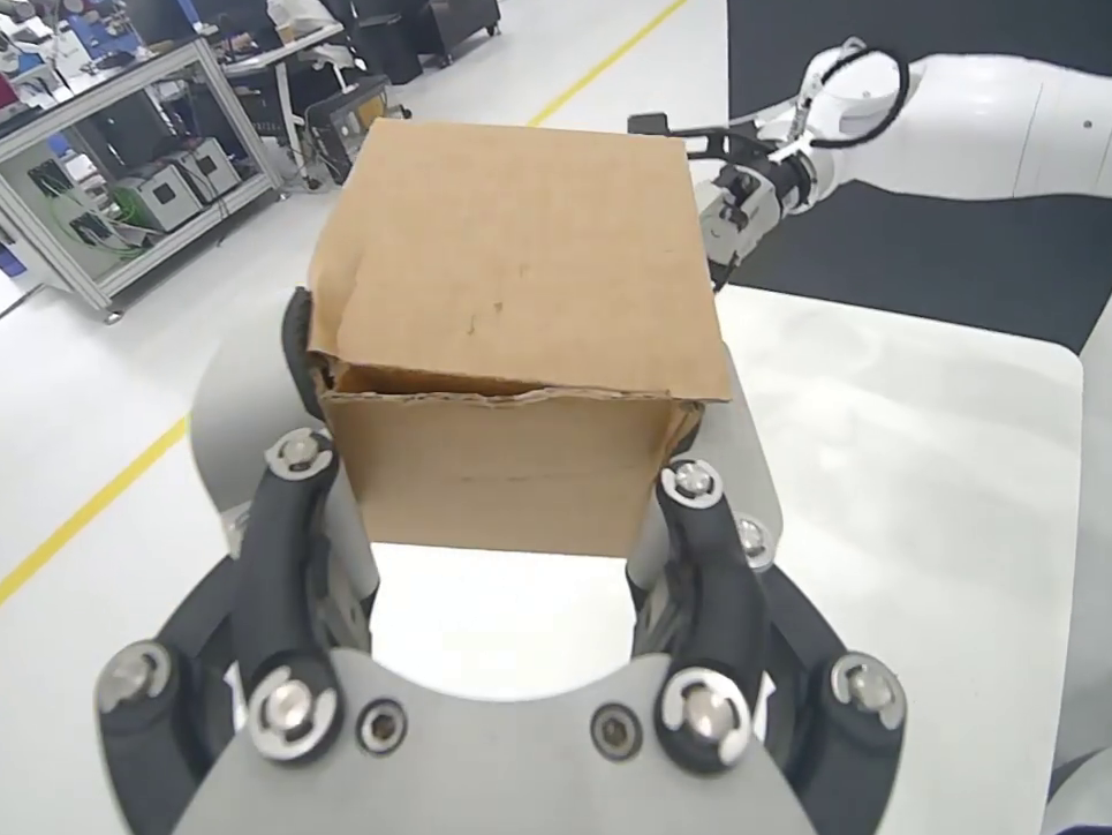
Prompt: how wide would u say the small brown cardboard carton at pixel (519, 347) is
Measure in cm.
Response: 7.4 cm

